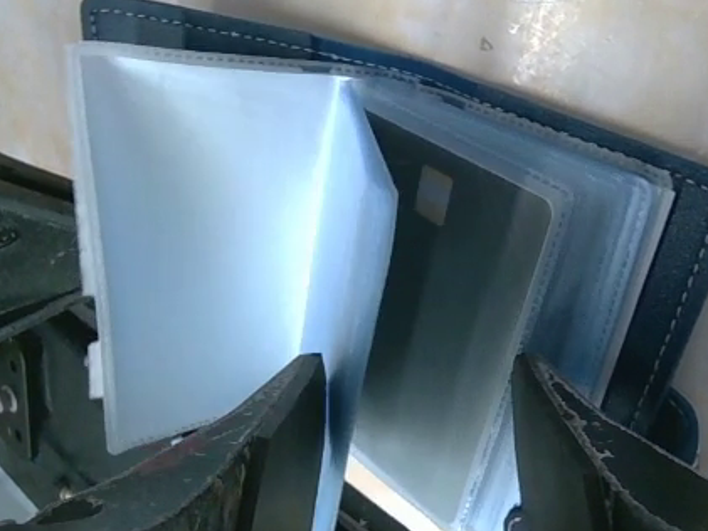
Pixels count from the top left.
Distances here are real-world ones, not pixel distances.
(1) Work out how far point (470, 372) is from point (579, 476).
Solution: 2.4 in.
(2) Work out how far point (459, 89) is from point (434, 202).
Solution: 1.2 in.
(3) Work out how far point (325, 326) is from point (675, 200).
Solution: 2.9 in.
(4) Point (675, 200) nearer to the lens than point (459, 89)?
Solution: Yes.
